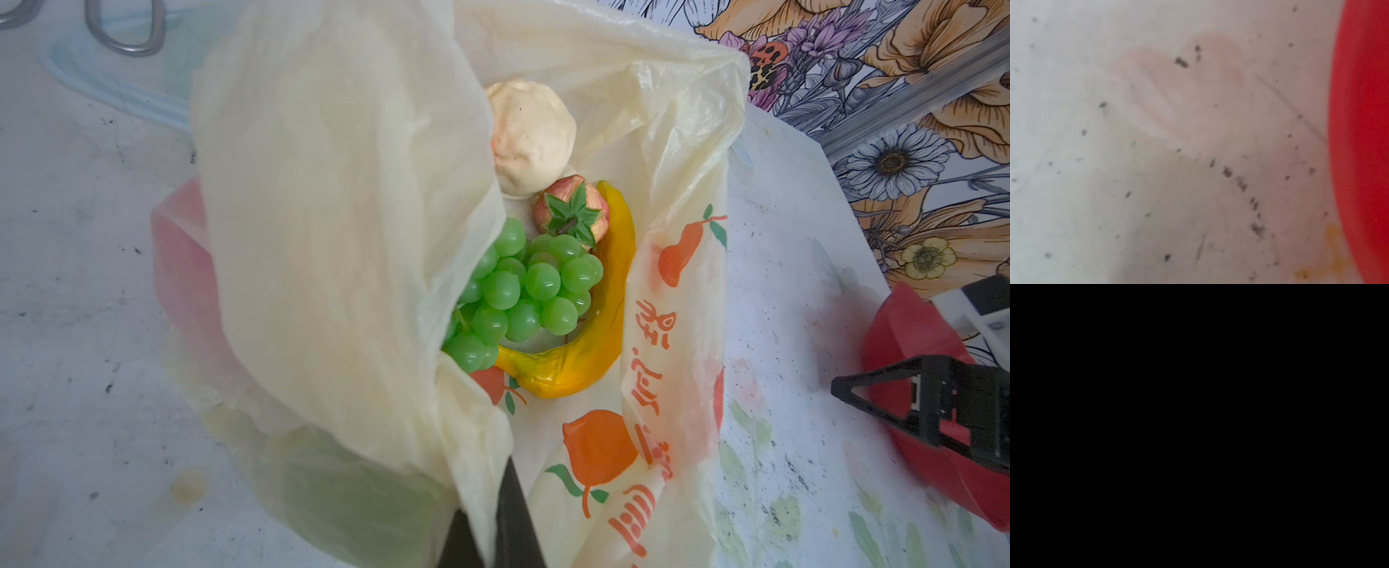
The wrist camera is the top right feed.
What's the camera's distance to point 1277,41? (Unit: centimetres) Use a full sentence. The camera is separated from point 1277,41 by 9.8 centimetres.
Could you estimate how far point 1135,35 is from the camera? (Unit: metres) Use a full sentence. Point 1135,35 appears at a camera distance of 0.102 metres.
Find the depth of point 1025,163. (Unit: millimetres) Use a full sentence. The range from the camera to point 1025,163 is 108 millimetres.
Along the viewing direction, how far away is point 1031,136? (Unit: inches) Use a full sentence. The camera sees point 1031,136 at a depth of 4.2 inches.
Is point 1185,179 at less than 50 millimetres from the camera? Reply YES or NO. NO
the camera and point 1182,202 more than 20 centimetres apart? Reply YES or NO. NO
